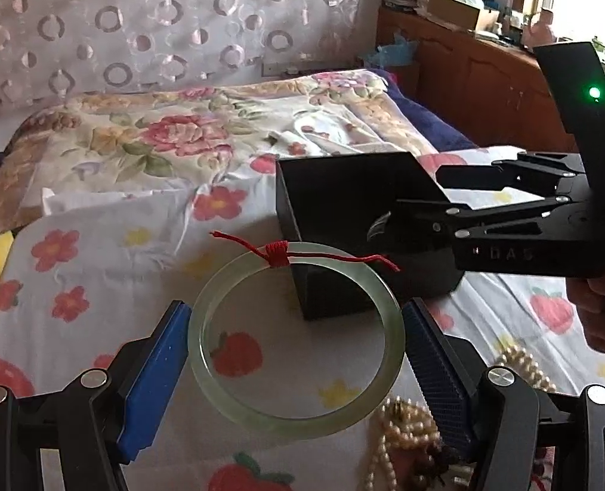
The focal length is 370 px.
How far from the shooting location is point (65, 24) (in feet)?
4.369

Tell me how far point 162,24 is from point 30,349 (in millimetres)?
1902

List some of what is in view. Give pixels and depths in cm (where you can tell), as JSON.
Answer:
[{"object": "bedsheet", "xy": [156, 258], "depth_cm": 29.3}, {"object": "brown bead bracelet", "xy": [436, 479]}, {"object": "red thread", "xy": [278, 251]}, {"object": "pearl necklace", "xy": [397, 437]}, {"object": "pale green bangle", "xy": [296, 339]}]

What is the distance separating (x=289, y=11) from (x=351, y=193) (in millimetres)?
1901

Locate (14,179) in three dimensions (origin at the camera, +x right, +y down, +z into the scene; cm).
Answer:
(-75.2, -15.1, 73.0)

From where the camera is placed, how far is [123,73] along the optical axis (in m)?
1.661

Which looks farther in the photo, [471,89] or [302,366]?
[471,89]

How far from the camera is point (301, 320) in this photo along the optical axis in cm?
26.0

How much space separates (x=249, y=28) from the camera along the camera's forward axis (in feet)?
5.782

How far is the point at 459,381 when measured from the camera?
0.077 metres

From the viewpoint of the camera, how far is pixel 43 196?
0.618m

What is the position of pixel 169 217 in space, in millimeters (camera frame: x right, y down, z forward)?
(-126, -25, 331)

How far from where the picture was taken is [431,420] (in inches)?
7.74

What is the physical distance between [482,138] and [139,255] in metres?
1.674

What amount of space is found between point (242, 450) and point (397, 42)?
7.065 feet

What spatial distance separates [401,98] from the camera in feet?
4.063

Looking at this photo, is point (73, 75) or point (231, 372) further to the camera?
point (73, 75)
